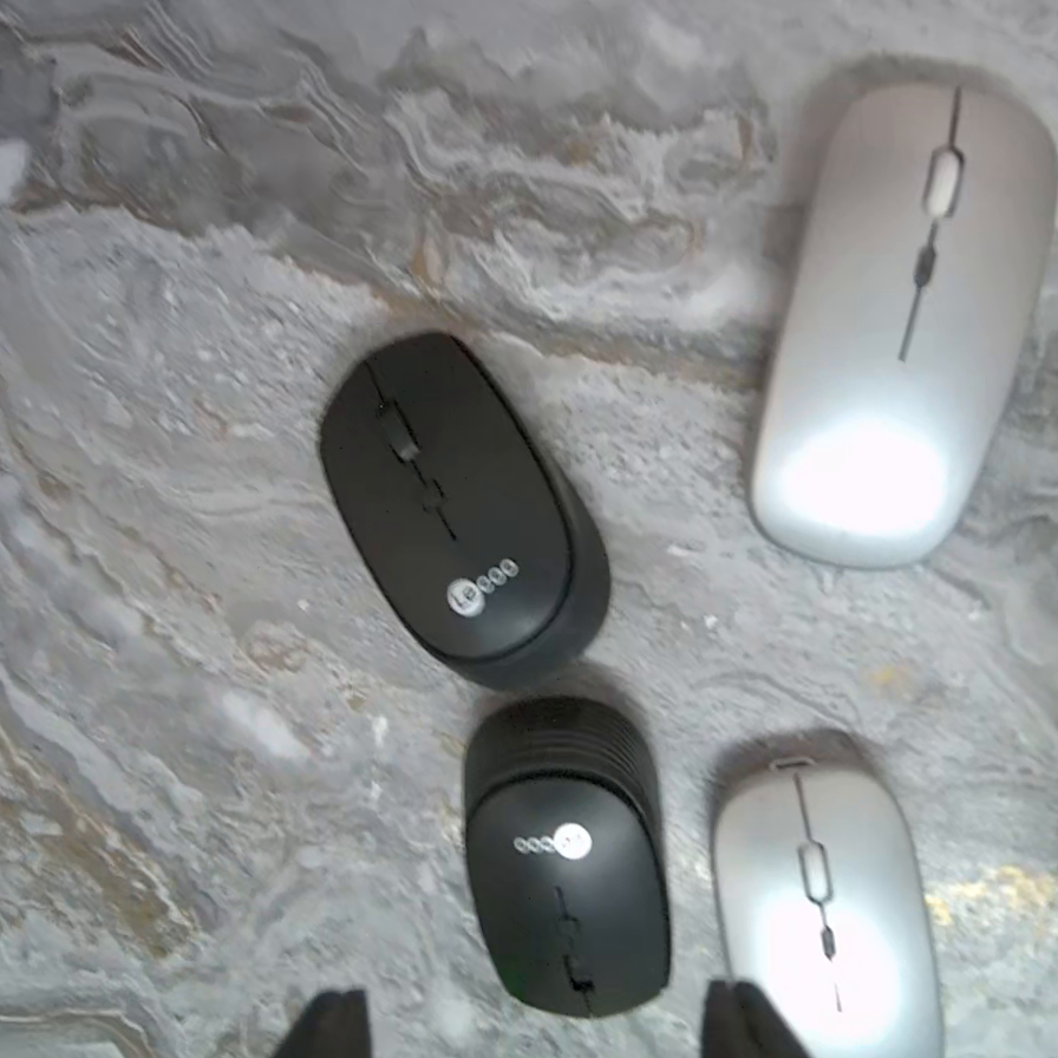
- How wide does the black mouse at (472, 530) measure?
A) 1.4 in
B) 0.8 in
C) 2.2 in
- C
- Tell me the distance from the viewpoint to the black mouse at (472, 530).
A) 5.5 in
B) 8.2 in
- B
- The length of the black mouse at (472, 530) is what?
A) 3.7 in
B) 1.7 in
C) 0.8 in
D) 8.2 in
- A
